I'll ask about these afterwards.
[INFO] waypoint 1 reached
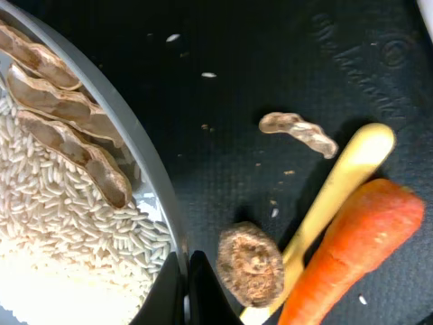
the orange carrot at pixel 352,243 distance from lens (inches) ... 6.6
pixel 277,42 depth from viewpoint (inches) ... 6.6
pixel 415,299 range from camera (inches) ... 7.9
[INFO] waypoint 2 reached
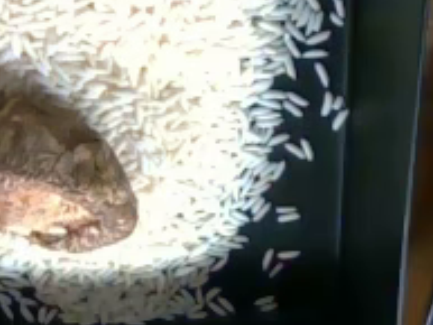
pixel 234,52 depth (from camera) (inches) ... 7.5
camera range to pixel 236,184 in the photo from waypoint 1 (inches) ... 7.6
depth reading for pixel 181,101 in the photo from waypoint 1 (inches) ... 7.2
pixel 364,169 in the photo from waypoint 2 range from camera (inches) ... 7.6
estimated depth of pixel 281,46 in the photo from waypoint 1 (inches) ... 6.6
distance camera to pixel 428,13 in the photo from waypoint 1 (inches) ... 6.0
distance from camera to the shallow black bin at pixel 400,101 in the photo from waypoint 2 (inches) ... 6.5
